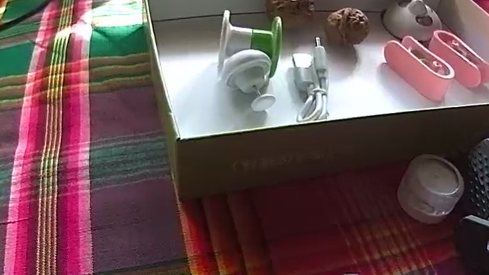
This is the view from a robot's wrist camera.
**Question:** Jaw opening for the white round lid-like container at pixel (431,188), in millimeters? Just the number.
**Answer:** 26

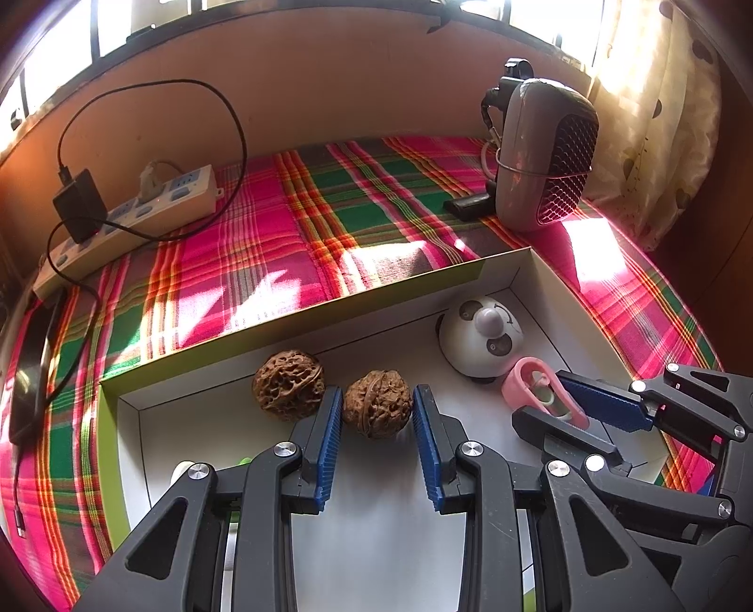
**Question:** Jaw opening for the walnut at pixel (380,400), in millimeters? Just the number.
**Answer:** 26

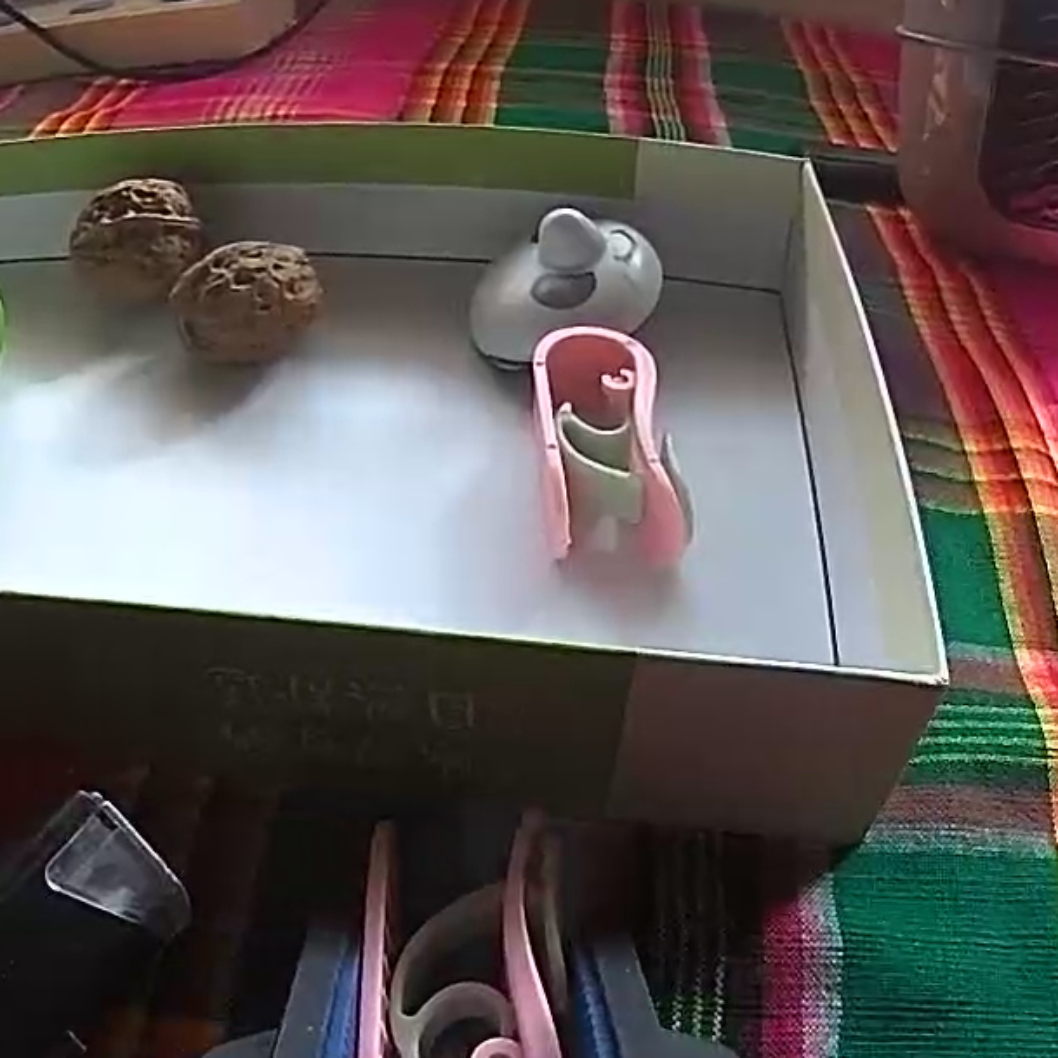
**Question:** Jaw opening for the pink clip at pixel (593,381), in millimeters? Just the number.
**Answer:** 20

